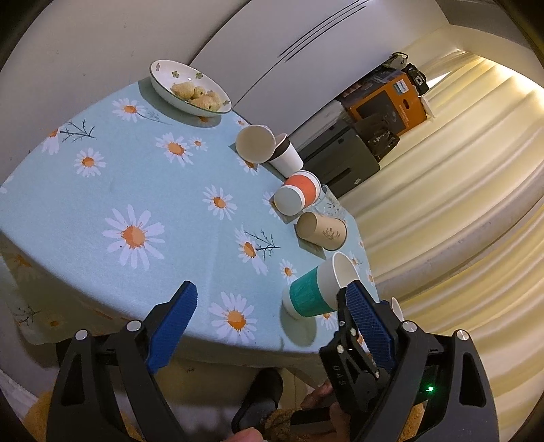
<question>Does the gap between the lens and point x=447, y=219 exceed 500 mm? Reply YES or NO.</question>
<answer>YES.</answer>
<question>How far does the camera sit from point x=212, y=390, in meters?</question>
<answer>That's 0.464 m.</answer>
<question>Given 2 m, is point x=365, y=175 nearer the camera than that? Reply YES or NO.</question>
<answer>YES.</answer>
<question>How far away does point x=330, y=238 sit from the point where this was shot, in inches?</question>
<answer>Around 15.2 in.</answer>
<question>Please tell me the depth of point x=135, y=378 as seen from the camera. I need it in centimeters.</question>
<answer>Close to 4.2 cm.</answer>
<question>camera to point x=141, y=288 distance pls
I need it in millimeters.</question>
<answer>Maybe 150 mm.</answer>
